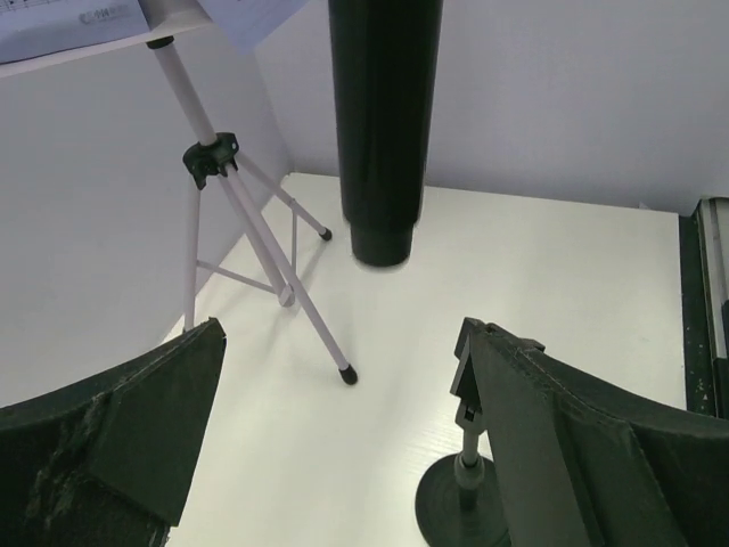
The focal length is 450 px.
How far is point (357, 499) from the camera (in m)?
0.495
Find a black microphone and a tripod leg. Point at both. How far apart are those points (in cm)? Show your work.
Black microphone: at (383, 39), depth ≈ 12.0 cm
Tripod leg: at (347, 373), depth ≈ 57.9 cm
Difference in the image plane ≈ 18.9 cm
Depth difference = 57.9 - 12.0 = 45.9 cm
Distance = sqrt(difference in the image plane^2 + depth difference^2) = sqrt(18.9^2 + 45.9^2) = 49.6 cm
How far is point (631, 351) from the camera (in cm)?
55.2
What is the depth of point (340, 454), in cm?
53.2
